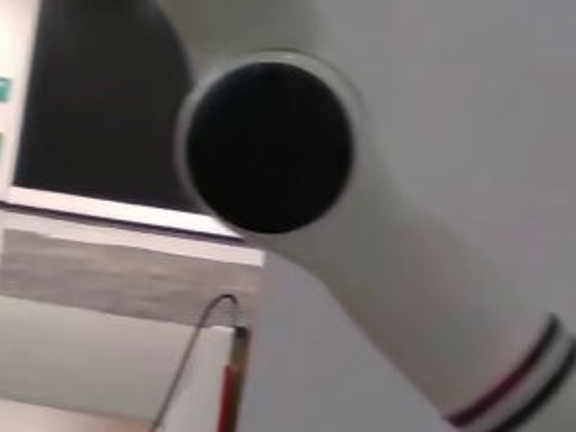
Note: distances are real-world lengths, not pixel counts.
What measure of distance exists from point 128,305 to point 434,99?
2.934 meters

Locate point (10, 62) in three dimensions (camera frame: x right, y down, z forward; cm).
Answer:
(-90.7, -50.9, 399.3)

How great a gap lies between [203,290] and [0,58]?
3.521ft

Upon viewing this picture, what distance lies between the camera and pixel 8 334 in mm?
3392

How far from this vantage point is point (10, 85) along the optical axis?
13.112ft

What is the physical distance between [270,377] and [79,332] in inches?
108.19

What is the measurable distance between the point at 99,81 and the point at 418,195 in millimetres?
3375

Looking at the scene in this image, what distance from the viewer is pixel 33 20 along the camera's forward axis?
397.5cm

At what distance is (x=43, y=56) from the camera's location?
3.997 metres

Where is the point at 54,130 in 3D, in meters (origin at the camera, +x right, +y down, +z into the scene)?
(-0.767, -0.288, 4.003)

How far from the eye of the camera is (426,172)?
0.673m

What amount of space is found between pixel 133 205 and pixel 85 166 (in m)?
0.203

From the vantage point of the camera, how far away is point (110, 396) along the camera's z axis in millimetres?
3070

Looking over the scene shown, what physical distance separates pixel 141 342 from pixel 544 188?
9.076 feet

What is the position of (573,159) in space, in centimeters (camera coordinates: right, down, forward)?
(16.0, -3.2, 64.4)

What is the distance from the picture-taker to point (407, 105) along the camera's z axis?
2.210 feet

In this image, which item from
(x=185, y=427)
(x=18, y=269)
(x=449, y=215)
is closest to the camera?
(x=449, y=215)

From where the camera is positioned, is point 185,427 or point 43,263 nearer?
point 185,427

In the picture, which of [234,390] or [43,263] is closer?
[234,390]

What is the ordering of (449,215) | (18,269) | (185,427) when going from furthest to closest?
(18,269) → (185,427) → (449,215)

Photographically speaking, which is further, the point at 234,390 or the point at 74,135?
the point at 74,135

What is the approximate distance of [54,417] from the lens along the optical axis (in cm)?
296.1

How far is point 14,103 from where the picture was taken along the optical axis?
13.112ft
